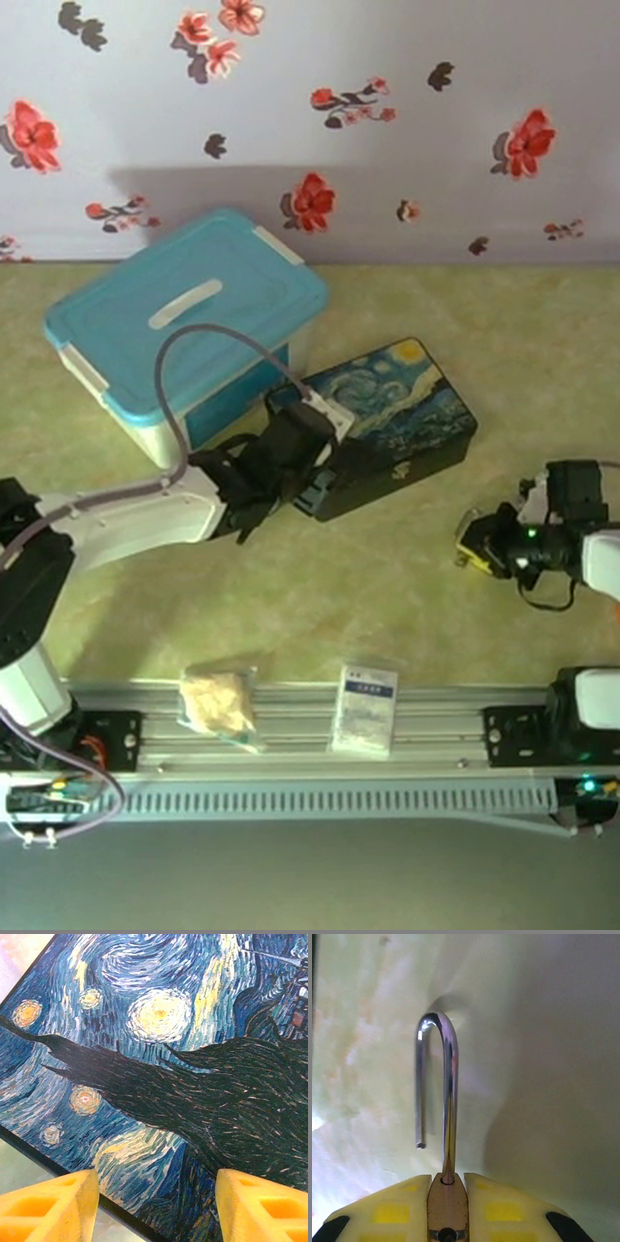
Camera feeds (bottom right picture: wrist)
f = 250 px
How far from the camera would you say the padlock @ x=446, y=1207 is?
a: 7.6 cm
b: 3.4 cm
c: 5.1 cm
a: 7.6 cm
